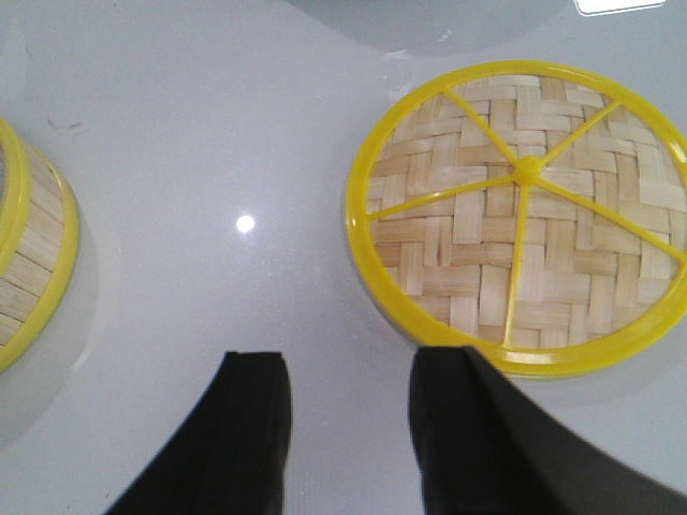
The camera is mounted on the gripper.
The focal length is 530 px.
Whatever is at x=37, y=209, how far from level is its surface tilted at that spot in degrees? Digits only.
90

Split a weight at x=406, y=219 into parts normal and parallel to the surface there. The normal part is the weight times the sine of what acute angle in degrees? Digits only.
74

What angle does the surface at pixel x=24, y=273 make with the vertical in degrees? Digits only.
0

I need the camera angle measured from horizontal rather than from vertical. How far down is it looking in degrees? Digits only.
65

